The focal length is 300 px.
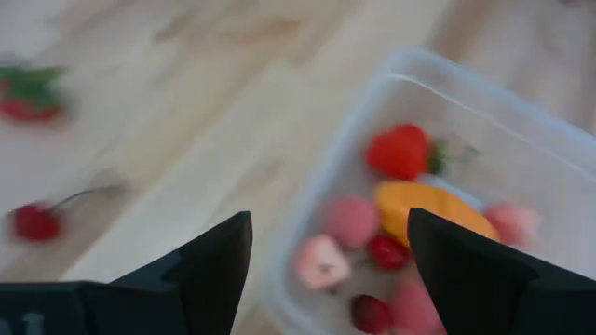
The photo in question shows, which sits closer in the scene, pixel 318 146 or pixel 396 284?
pixel 396 284

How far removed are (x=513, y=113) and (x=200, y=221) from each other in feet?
0.881

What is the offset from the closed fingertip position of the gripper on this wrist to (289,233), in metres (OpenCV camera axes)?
(-0.018, 0.021, 0.084)

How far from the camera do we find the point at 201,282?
2.60 inches

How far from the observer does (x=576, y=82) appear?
0.933 feet

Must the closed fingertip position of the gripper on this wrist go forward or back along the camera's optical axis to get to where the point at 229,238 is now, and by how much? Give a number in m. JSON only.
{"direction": "back", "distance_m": 0.027}

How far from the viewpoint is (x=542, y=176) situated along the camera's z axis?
0.237m

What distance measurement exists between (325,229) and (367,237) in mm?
33

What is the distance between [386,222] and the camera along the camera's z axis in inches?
6.86

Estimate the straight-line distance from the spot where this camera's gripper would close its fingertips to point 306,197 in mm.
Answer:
94

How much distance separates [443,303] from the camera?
0.277ft

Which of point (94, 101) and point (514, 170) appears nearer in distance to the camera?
point (94, 101)

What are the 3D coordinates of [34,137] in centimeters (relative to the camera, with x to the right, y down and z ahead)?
(-17.3, -2.2, 19.4)

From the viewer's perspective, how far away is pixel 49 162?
18.9cm

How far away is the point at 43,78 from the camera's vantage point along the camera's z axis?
0.607 feet

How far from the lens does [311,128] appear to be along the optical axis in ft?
0.736

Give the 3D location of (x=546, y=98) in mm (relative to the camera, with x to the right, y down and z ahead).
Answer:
(223, -66, 271)

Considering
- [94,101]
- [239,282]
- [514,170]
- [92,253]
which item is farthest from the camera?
[514,170]

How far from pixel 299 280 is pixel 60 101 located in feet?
0.651

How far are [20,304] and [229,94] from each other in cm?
20.5

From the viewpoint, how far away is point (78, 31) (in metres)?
0.229

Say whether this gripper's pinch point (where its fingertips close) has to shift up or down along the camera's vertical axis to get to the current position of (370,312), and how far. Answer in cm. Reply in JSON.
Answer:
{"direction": "down", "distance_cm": 5.9}

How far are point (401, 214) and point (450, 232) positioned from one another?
0.286ft

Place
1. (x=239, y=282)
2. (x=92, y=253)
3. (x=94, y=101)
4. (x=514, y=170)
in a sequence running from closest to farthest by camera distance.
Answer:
1. (x=239, y=282)
2. (x=92, y=253)
3. (x=94, y=101)
4. (x=514, y=170)

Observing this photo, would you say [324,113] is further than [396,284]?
Yes

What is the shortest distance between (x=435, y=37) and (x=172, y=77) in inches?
9.24

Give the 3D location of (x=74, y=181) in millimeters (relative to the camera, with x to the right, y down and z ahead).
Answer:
(-141, 7, 187)
